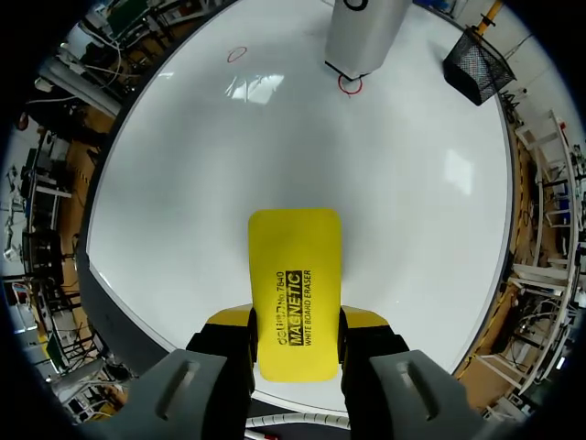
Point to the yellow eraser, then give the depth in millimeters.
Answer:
(295, 274), 94 millimeters

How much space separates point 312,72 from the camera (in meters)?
0.163

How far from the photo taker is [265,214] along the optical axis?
9.7 centimetres

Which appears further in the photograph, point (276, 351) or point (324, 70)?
point (324, 70)

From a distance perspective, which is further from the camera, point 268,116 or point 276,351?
point 268,116

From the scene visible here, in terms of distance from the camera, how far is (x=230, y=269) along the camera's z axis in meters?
0.159

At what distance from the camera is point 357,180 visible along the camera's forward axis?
15.5cm

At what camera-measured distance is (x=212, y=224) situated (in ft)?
0.529

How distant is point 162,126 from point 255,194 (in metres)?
0.163

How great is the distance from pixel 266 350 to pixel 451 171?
0.227 meters

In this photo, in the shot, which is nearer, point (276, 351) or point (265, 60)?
point (276, 351)

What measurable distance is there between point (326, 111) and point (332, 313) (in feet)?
0.551

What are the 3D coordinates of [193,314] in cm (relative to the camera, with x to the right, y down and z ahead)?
(-10.5, 9.1, 15.9)

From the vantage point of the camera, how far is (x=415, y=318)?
5.76 inches

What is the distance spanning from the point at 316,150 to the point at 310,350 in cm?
15.0

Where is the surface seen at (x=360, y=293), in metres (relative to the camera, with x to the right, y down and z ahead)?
(0.053, 0.059, 0.151)

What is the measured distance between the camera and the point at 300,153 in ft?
0.523

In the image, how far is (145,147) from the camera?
17.2 cm
